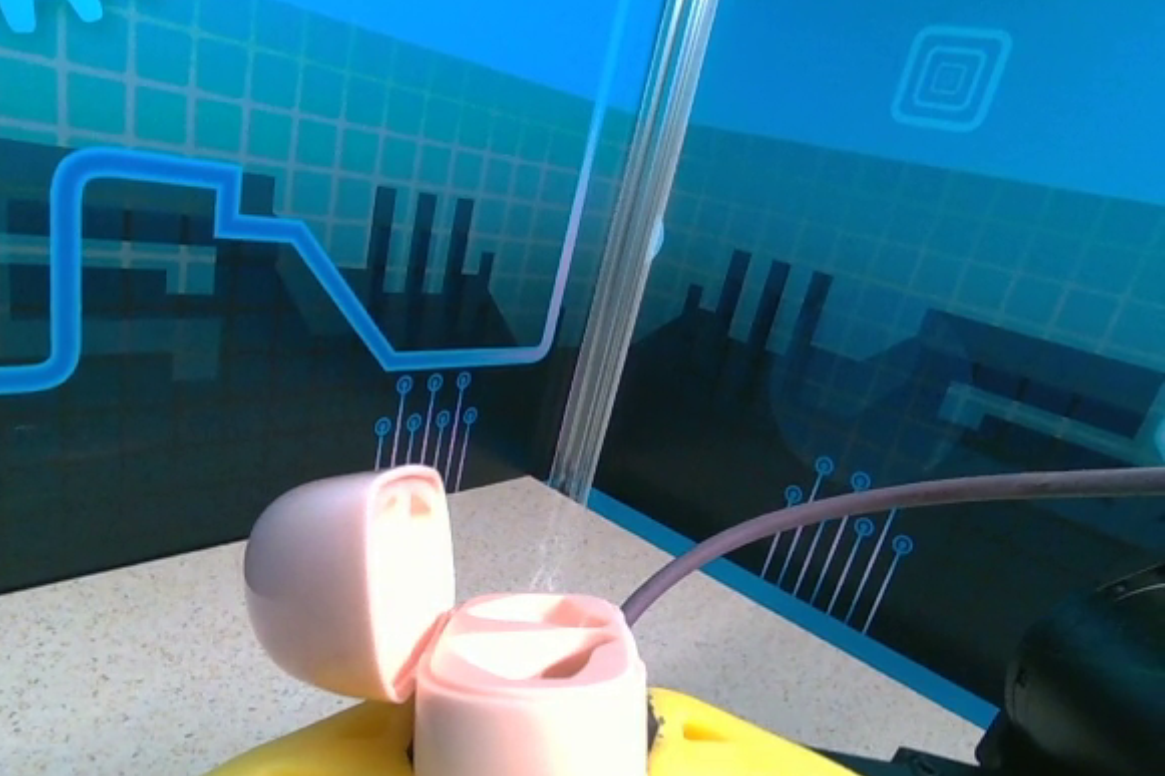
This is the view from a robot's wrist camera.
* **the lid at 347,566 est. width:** 0.9 inches
